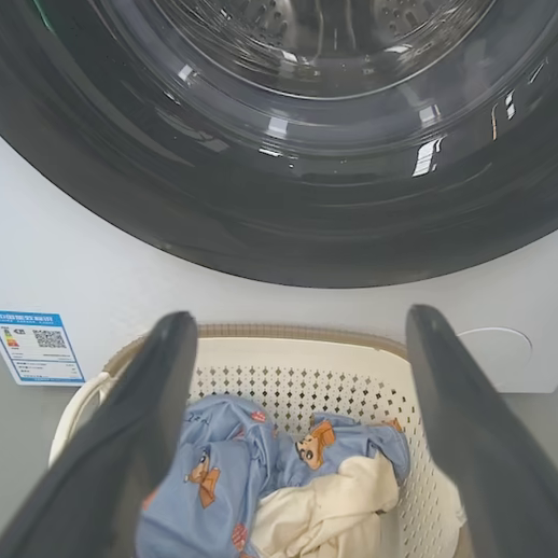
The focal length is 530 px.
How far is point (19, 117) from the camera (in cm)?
31.7
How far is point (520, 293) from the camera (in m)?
0.48
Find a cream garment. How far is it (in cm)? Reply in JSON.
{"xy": [314, 535], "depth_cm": 40.3}
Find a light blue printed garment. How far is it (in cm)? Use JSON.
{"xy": [204, 501], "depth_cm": 41.1}
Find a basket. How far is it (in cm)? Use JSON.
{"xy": [304, 368], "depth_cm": 49.8}
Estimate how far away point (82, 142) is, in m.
0.33
